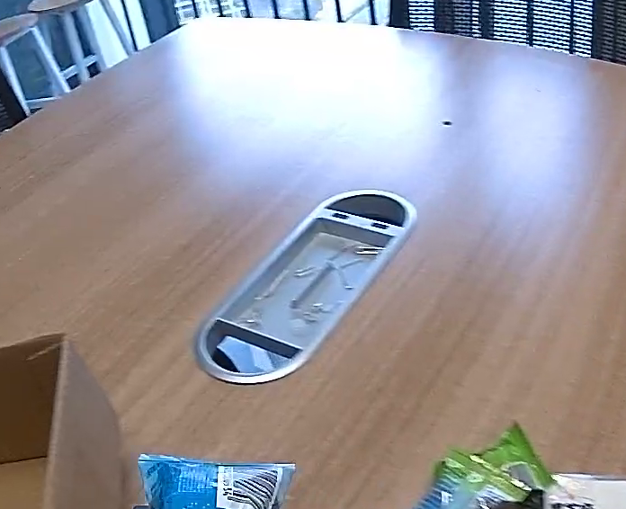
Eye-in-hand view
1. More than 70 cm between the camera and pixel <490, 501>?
No.
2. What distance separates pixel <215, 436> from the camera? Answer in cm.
Approx. 41.2 cm.
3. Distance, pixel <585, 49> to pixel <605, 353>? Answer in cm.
Approx. 72.6 cm.
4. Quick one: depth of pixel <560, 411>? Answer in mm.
Approx. 401 mm.
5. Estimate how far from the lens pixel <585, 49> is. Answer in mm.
Approx. 992 mm.
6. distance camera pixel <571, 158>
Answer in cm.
Approx. 64.8 cm.
